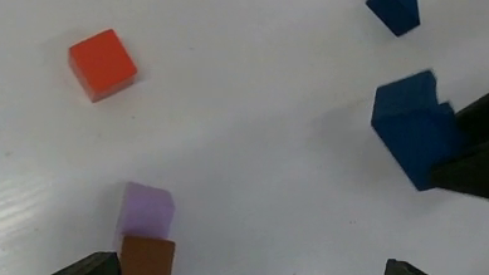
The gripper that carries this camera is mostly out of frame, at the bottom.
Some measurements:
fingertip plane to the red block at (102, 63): 169 millimetres
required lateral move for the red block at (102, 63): left
